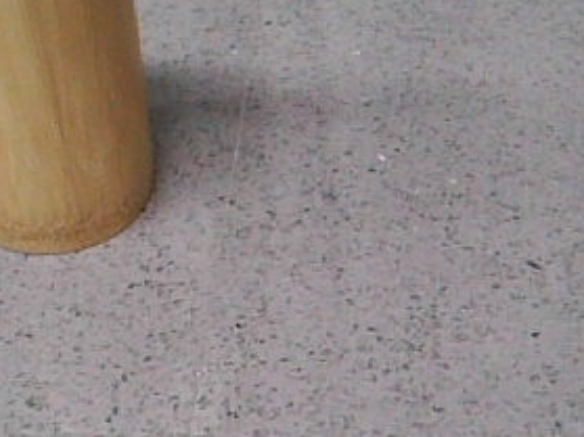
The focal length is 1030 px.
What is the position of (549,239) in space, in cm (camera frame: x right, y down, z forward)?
(10.1, 0.8, 40.8)

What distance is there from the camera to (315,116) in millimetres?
455

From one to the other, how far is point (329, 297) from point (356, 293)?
0.01 meters

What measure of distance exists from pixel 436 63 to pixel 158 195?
5.94 inches

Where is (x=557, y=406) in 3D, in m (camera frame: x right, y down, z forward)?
(0.090, 0.063, 0.357)

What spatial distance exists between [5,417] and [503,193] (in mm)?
211

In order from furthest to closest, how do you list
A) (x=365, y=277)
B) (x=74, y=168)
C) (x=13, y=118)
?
(x=365, y=277), (x=74, y=168), (x=13, y=118)

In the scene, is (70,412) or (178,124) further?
(178,124)

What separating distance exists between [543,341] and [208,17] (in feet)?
0.76

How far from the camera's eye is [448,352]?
0.37 metres

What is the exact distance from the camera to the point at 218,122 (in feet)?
1.48

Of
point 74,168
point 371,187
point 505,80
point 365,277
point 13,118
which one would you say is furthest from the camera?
point 505,80

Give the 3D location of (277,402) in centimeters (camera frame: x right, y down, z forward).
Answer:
(-0.5, 6.2, 35.6)

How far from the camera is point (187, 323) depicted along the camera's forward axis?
377 mm

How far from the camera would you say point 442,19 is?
50.5 centimetres

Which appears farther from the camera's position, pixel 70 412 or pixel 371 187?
pixel 371 187

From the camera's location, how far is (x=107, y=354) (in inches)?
14.46

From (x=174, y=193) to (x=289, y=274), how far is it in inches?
2.47

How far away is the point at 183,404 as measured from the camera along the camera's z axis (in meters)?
0.35

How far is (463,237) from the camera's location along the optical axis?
0.41 m

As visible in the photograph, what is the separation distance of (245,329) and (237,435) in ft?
0.14

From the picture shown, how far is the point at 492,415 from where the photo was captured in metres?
0.35

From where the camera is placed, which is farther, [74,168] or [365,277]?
[365,277]
